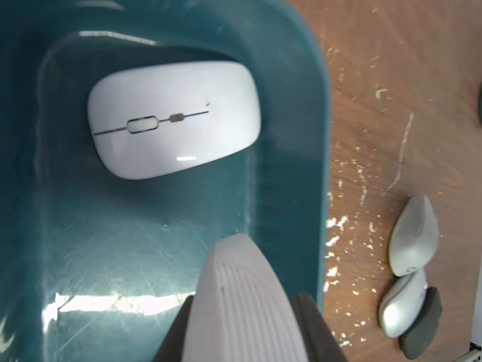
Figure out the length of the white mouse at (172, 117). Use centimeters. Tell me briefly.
It comes to about 10.2 cm.
